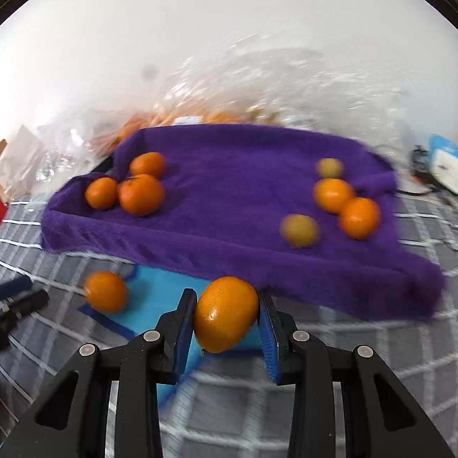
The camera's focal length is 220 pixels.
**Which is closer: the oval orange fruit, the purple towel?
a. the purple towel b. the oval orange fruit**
b

